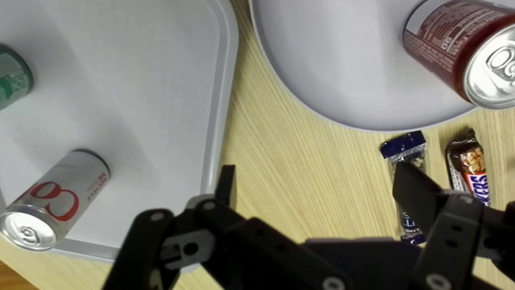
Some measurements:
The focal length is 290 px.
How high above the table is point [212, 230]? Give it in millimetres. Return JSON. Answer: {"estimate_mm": 214}
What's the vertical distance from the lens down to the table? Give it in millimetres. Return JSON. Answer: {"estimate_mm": 285}
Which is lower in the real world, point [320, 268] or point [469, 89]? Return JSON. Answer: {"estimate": "point [469, 89]"}
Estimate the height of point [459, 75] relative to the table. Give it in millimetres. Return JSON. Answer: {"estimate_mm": 103}
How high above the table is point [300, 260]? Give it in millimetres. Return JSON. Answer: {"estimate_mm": 235}
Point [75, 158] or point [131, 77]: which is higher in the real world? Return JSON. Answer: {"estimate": "point [75, 158]"}
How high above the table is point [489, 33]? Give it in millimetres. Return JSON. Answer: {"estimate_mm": 104}
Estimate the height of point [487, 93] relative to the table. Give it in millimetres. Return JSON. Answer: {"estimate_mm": 108}
